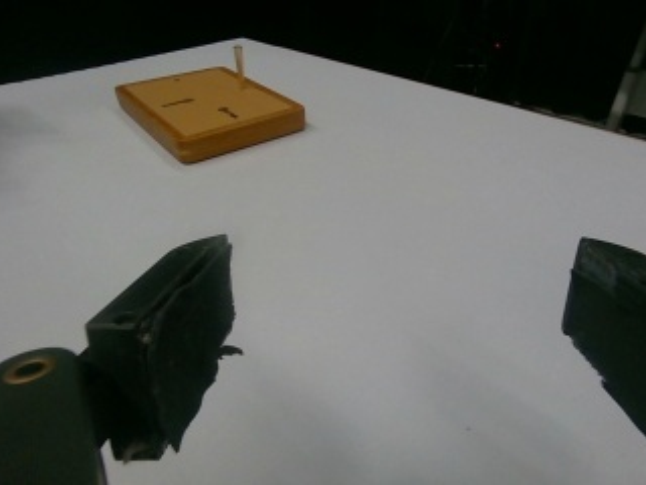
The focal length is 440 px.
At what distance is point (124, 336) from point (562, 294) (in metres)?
0.231

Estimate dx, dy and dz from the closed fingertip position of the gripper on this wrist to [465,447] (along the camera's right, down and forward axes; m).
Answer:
(0.038, 0.073, 0.055)

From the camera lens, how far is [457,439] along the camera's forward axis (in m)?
0.169

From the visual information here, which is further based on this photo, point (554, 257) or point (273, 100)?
point (273, 100)

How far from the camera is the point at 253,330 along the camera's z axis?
0.717ft

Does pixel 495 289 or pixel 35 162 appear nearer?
pixel 495 289

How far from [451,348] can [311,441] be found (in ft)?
0.256

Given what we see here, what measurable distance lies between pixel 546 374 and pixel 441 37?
149.9 centimetres

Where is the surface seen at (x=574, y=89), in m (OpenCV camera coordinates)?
(0.903, -0.548, 1.505)

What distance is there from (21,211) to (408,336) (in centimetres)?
27.3

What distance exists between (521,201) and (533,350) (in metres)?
0.139

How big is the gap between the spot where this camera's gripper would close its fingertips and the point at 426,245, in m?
0.164

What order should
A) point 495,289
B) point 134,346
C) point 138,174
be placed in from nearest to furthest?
point 134,346, point 495,289, point 138,174

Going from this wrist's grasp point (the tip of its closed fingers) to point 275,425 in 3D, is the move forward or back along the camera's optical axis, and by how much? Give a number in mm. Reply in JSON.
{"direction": "forward", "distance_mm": 66}

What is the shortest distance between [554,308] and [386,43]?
1.527m

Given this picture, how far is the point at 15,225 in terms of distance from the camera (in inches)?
11.67

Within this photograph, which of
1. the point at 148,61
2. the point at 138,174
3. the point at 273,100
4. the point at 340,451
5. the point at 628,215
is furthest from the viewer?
the point at 148,61

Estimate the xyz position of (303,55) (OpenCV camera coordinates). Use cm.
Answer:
(-2.6, -26.6, 62.6)

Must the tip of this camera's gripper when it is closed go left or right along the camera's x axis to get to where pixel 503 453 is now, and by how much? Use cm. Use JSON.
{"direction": "right", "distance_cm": 5.3}

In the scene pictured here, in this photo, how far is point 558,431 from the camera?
6.66 inches

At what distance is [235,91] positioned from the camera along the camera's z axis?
0.435m

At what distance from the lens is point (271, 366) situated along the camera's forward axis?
201 mm

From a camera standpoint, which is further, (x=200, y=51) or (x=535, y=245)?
(x=200, y=51)

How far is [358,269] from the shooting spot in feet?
0.826

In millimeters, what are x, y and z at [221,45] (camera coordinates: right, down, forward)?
(-153, -299, 676)

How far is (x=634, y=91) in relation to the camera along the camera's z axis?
1.415 meters

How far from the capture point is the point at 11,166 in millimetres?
363
